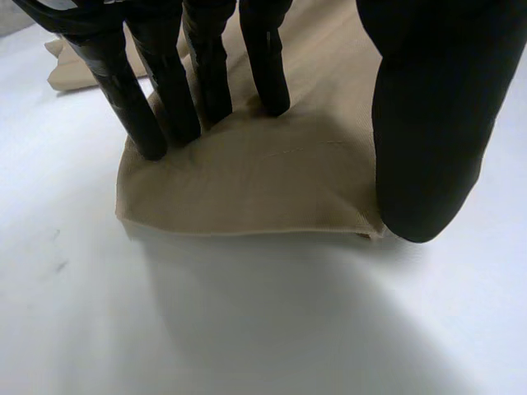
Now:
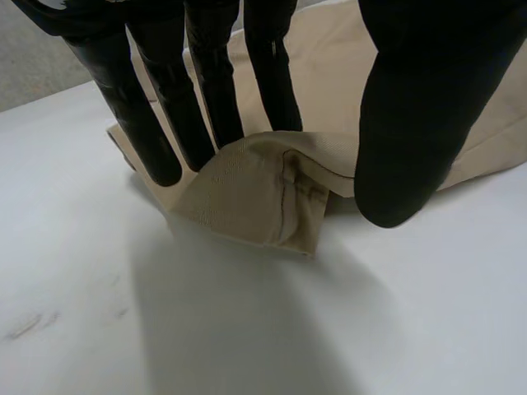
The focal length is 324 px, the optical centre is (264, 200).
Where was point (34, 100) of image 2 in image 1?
out of view
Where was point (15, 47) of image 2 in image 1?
out of view
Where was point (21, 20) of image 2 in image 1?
out of view
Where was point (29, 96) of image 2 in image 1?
out of view
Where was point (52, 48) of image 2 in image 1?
out of view
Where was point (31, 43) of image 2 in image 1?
out of view
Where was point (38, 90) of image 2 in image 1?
out of view
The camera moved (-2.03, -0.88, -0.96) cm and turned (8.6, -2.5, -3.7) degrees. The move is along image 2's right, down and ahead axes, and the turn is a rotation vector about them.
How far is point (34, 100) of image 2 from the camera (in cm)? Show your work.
In image 1: out of view, so can't triangulate
Depth by eye: about 58.0 cm
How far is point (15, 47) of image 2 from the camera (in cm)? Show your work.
In image 1: out of view, so can't triangulate
Depth by eye: about 54.3 cm
